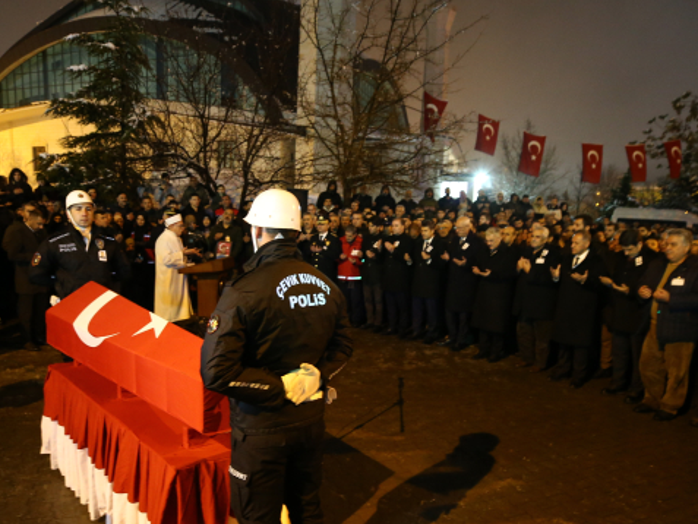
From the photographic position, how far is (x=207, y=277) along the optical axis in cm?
874

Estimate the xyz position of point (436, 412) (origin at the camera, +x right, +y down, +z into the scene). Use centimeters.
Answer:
(101, 174, 623)

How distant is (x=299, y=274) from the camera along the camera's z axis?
2733mm

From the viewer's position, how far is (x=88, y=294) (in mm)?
4363

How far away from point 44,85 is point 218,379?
46.5 m

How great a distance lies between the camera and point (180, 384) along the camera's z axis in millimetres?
3037

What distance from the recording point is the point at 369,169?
45.0 ft

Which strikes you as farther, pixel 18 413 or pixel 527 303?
pixel 527 303

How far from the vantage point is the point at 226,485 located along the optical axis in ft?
10.1

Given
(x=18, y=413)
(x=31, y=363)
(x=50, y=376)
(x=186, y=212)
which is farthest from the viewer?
(x=186, y=212)

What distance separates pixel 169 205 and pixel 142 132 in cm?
295

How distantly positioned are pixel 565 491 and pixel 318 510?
2.66m

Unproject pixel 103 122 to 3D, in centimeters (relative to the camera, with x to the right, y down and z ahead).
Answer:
(-776, -438, 1734)

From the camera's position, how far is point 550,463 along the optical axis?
5006mm

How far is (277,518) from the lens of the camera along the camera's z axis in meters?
2.68

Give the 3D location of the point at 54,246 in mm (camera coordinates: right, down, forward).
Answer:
(-3118, -157, 5726)

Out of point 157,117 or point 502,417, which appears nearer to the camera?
point 502,417

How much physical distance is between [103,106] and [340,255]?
37.4ft

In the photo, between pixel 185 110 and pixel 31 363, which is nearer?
pixel 31 363

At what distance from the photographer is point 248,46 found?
16448 mm

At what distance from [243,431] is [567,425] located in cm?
450

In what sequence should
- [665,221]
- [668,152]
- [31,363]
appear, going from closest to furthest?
[31,363] → [668,152] → [665,221]

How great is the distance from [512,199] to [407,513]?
14746 mm
